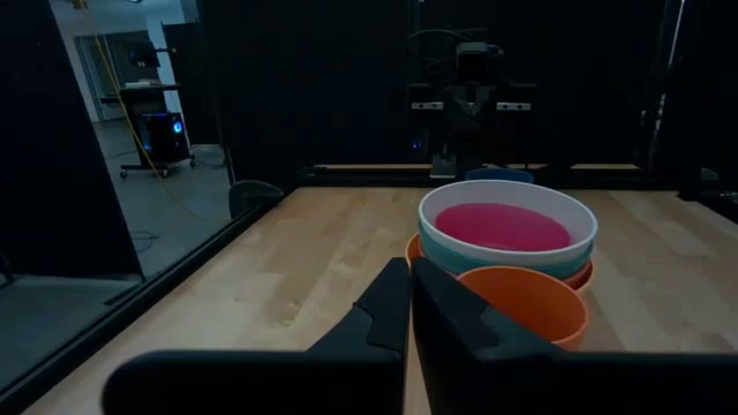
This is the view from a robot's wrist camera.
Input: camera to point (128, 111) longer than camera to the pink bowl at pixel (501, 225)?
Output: yep
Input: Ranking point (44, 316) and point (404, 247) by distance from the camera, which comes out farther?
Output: point (44, 316)
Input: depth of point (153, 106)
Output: 353.5cm
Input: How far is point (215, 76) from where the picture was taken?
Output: 100.3cm
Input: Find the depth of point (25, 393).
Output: 29.1cm
